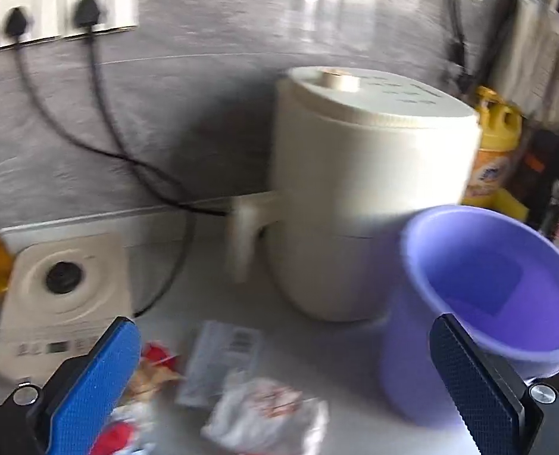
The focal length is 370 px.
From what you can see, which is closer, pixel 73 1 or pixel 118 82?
pixel 73 1

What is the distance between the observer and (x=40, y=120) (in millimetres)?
369

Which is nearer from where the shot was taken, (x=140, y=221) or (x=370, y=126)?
(x=370, y=126)

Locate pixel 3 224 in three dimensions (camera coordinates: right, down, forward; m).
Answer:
(-0.398, -0.002, 0.421)

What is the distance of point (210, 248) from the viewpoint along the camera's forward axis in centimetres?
51.1

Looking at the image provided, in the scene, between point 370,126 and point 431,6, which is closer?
point 370,126

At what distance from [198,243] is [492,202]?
0.545 metres

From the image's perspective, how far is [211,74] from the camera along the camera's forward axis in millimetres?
418

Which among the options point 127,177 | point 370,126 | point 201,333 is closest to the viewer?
point 370,126

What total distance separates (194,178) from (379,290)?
0.286 metres

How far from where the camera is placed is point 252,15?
38.2cm

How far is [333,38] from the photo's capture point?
426 millimetres

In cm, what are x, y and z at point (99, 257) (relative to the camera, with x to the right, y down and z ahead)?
(-23.6, 4.1, 43.9)

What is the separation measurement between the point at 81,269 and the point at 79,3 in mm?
318

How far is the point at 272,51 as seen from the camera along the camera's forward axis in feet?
1.380

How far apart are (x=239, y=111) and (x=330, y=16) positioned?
0.172 meters

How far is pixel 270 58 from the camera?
427mm

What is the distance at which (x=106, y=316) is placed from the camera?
0.366m

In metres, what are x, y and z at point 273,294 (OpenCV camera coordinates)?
(-0.007, 0.083, 0.448)

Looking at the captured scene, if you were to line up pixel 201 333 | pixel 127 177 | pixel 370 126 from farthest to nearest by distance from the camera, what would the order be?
pixel 127 177
pixel 201 333
pixel 370 126

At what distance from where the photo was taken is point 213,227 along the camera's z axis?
529 mm

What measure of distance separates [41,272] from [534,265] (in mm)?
581

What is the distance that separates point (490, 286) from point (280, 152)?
0.274 metres
